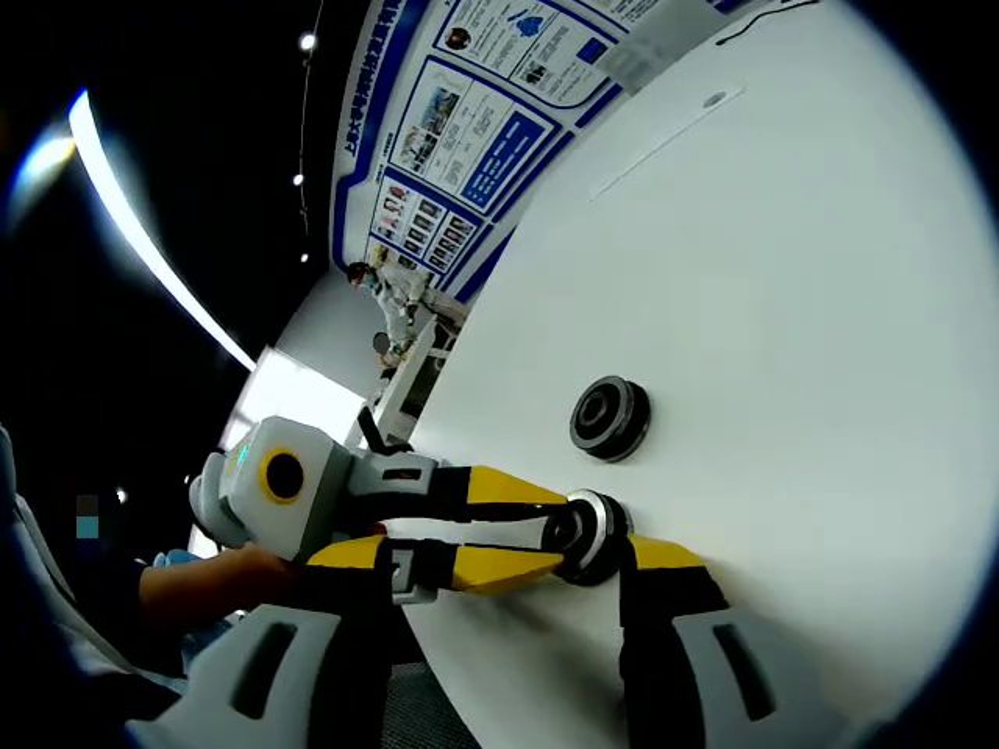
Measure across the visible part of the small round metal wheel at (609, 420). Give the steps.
Actual size ≈ 3.8 cm
Edge pixels: (593, 454), (629, 383)
Apparent size = √((629 − 593)² + (454 − 383)²) = 80 px
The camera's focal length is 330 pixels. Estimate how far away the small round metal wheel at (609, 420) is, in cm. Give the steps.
Distance from the camera = focal length × actual size ÷ apparent size = 330 × 3.8 ÷ 80 = 15.7 cm
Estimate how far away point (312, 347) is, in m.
3.755
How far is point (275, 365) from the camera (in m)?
3.496
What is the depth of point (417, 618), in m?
0.243
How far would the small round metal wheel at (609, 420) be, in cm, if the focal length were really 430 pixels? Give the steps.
Distance from the camera = focal length × actual size ÷ apparent size = 430 × 3.8 ÷ 80 = 20.4 cm
